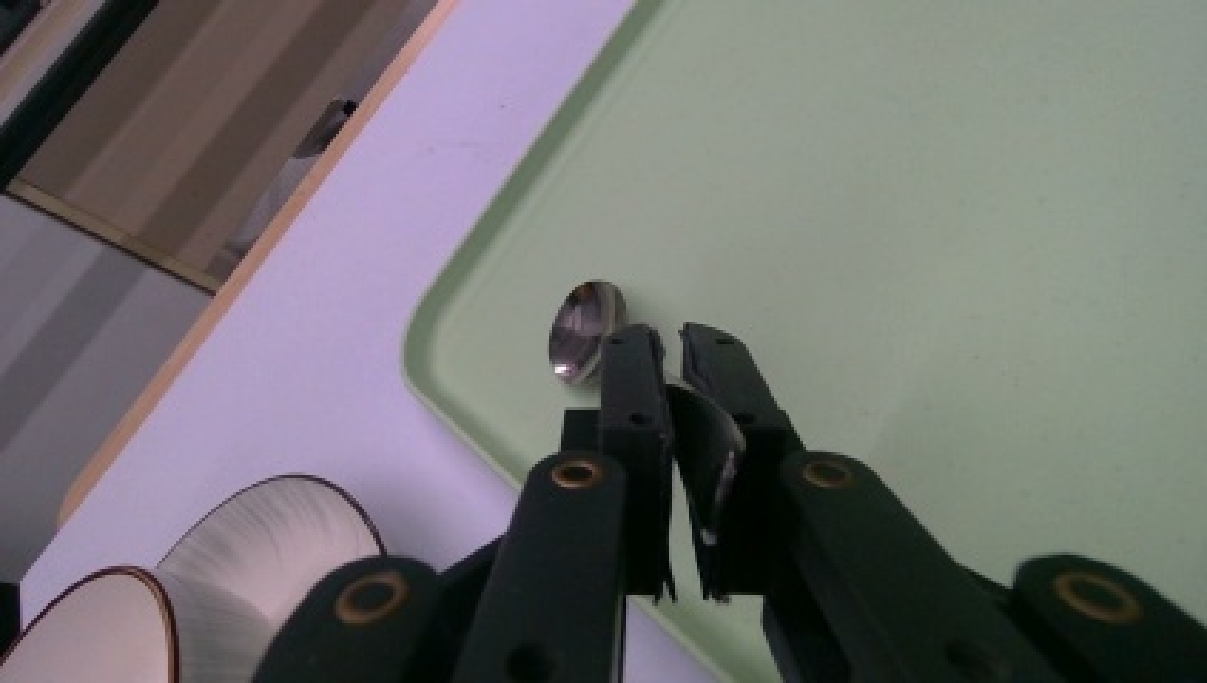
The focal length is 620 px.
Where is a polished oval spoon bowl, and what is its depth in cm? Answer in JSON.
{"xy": [584, 331], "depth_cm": 20.6}
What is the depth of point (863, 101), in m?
0.199
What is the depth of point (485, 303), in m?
0.256
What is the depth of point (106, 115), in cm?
109.6
